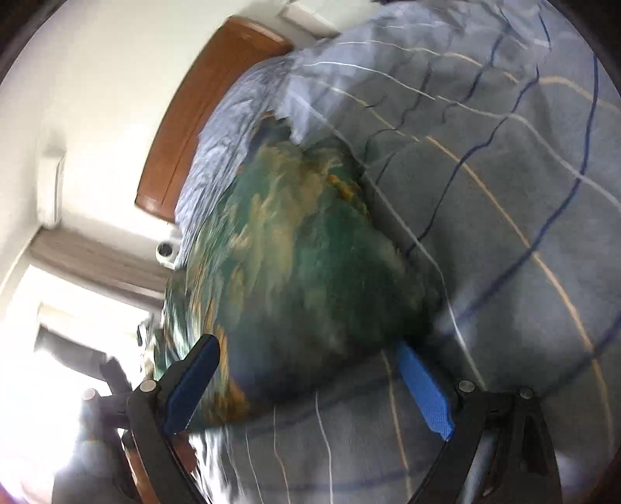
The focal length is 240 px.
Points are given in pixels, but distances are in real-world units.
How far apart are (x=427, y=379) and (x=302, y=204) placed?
0.343 ft

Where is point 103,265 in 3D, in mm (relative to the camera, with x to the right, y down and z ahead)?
(-2114, -32, 1851)

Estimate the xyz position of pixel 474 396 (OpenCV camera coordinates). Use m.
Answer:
(0.058, 0.044, 0.058)

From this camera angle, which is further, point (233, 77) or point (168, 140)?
point (168, 140)

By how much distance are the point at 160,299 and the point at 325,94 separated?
8.436 feet

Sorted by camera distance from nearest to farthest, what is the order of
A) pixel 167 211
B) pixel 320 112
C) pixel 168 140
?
pixel 320 112 → pixel 168 140 → pixel 167 211

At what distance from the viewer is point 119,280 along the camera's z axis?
1.918 m

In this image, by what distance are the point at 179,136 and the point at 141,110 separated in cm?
47.3

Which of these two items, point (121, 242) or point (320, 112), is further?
point (121, 242)

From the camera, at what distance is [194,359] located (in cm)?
8.9

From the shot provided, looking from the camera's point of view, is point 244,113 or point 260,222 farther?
point 244,113

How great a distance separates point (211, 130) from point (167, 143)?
530mm

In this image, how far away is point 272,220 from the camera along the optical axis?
0.444ft

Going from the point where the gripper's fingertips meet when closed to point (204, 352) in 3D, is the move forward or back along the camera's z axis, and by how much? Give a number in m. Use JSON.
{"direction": "back", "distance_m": 0.033}

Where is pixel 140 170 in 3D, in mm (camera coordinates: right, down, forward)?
(-1442, -864, 1602)

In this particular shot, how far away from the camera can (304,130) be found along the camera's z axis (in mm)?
252

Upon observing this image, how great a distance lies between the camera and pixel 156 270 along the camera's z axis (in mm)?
2280

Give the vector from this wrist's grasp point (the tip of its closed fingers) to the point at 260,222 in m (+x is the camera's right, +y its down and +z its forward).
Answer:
(-0.028, -0.065, 0.015)

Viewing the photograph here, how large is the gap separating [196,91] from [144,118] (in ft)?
1.725

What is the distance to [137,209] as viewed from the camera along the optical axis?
1.859m

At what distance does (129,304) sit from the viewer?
78.69 inches

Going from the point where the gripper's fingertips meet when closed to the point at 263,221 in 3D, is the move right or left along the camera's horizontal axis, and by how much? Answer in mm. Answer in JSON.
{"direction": "left", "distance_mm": 26}

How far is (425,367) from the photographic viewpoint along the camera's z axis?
0.077m

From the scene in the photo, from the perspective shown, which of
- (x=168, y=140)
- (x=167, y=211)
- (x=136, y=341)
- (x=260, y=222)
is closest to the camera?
(x=260, y=222)

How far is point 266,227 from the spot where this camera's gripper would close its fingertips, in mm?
65

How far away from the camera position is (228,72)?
115.9cm

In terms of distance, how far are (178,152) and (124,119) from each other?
2.117 ft
